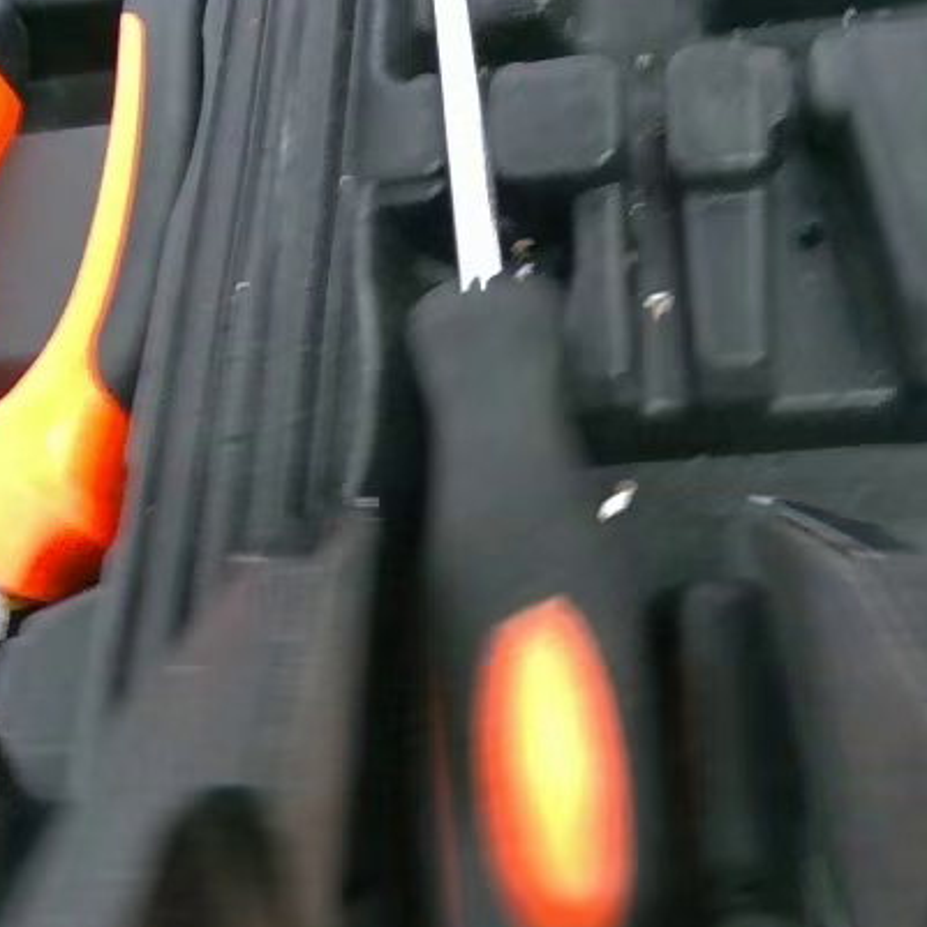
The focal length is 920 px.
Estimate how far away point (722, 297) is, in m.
0.108
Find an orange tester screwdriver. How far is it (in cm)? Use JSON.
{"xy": [31, 481], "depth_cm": 10.6}
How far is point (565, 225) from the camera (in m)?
0.119
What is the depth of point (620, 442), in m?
0.111
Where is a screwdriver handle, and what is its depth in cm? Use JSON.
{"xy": [553, 821], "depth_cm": 8.0}
